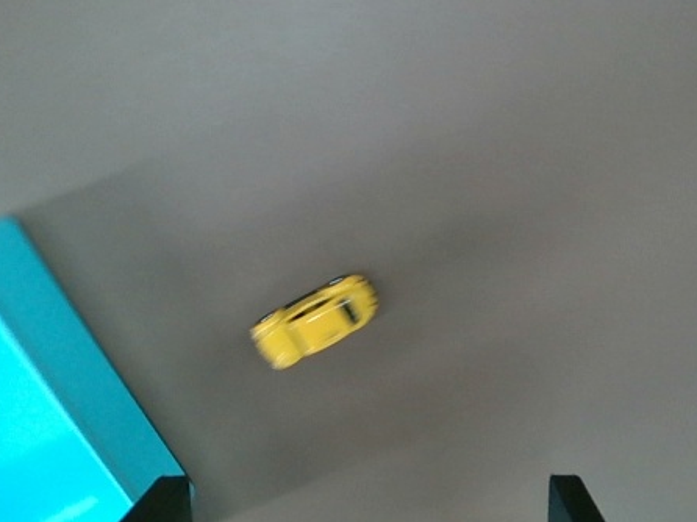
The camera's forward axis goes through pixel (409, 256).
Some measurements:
**Please determine the vector pointing from the gripper's fingertips to the yellow beetle car, with components in cm along the camera axes (x forward, y right, z up).**
33.4, -6.6, 0.9

